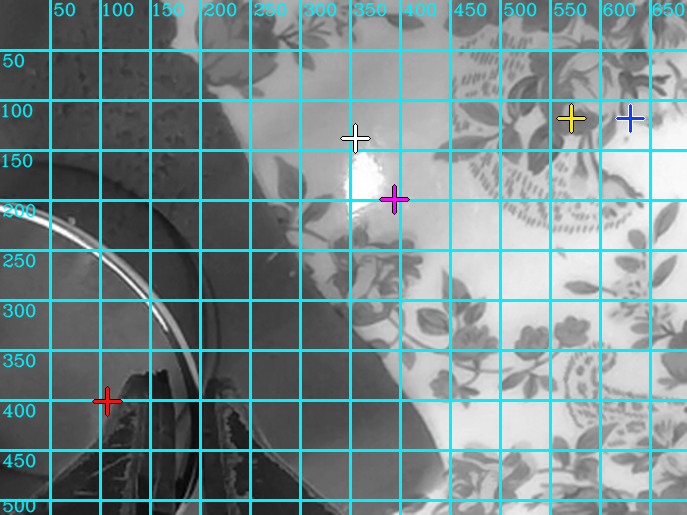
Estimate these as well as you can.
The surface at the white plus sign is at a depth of 0.157 meters.
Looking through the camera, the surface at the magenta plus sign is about 0.161 meters away.
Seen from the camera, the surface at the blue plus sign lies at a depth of 0.161 meters.
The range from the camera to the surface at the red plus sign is 0.163 meters.
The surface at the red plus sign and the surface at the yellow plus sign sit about 0.102 meters from each other.
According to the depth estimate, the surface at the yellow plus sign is 0.160 meters from the camera.
